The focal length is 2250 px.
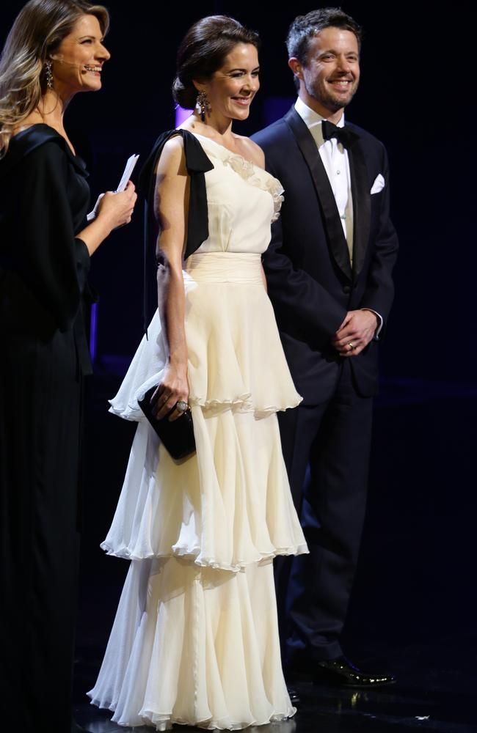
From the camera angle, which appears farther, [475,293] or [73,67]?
[475,293]

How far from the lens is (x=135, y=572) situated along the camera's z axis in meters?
6.07

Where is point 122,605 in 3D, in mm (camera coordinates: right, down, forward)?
(-314, 650, 6113)

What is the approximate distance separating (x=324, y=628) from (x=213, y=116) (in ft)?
5.65

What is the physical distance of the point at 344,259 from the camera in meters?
6.94

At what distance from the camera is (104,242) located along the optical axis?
65.9 feet

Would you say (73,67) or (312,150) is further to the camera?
(312,150)

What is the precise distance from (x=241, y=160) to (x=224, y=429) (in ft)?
2.51

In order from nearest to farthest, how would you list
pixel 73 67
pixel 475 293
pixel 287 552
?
pixel 73 67, pixel 287 552, pixel 475 293

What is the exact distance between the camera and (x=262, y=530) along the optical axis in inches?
236

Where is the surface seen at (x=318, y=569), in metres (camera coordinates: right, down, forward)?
(0.25, 0.64, 7.01)

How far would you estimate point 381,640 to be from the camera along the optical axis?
293 inches

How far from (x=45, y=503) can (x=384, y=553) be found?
189 inches

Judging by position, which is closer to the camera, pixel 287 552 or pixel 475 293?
pixel 287 552

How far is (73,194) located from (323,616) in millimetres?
2353

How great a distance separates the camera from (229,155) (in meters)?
6.10

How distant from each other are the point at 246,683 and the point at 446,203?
1346 cm

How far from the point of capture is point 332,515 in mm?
7039

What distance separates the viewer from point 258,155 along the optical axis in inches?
257

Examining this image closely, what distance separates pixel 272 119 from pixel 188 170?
11.3m

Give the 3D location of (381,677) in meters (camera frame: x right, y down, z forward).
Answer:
(0.42, 0.92, 6.62)

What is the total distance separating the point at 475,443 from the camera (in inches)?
584

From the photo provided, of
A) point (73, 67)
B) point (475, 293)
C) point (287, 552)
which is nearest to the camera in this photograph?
point (73, 67)
